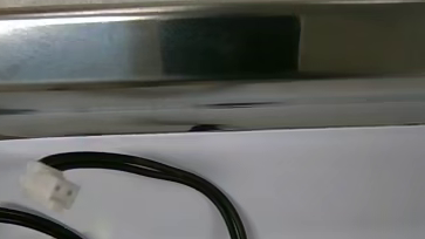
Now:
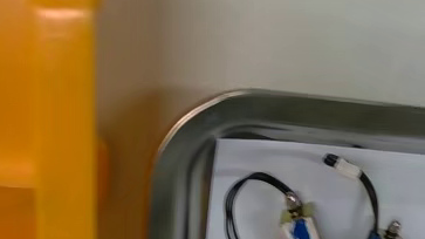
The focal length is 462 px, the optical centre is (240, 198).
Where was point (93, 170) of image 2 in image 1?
out of view
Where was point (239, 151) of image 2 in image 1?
out of view
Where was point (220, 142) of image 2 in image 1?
out of view
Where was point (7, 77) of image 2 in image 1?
out of view
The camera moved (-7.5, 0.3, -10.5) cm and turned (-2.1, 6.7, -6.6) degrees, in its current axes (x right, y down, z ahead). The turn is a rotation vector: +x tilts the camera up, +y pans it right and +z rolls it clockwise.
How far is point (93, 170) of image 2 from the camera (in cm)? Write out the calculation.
Same point in image 1: out of view, so can't triangulate
Estimated depth ≈ 12.9 cm
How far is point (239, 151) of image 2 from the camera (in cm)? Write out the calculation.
Same point in image 1: out of view, so can't triangulate
Estimated depth ≈ 19.8 cm
